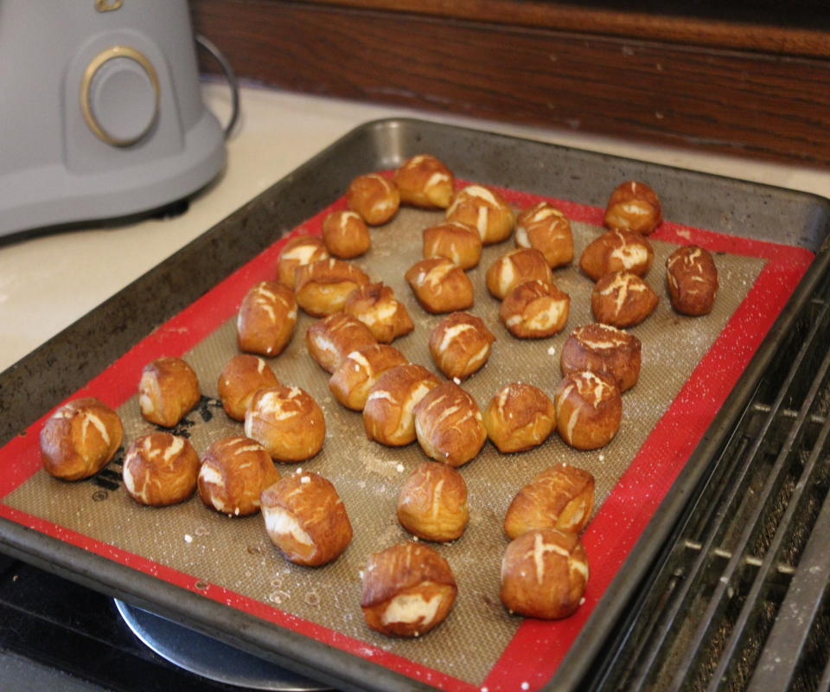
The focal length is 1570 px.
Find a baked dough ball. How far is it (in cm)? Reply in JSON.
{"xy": [406, 590], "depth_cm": 60.3}
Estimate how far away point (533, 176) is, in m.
0.878
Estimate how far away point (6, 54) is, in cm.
77.0
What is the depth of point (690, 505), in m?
0.636
